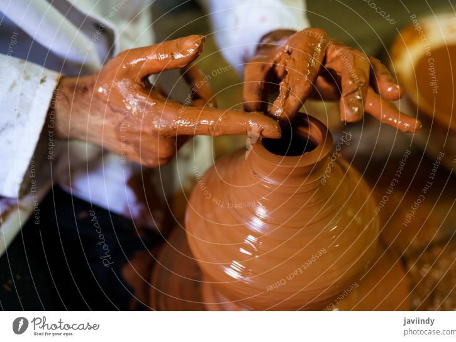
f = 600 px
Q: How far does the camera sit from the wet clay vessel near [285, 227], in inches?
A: roughly 16.8 in
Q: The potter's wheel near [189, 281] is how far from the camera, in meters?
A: roughly 0.526 m
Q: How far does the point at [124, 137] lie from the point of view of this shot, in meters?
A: roughly 0.500 m
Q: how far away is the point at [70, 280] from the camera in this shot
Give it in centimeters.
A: roughly 53.8 cm
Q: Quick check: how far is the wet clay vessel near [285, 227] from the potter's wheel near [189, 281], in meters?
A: roughly 0.141 m
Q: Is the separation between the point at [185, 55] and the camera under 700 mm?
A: yes
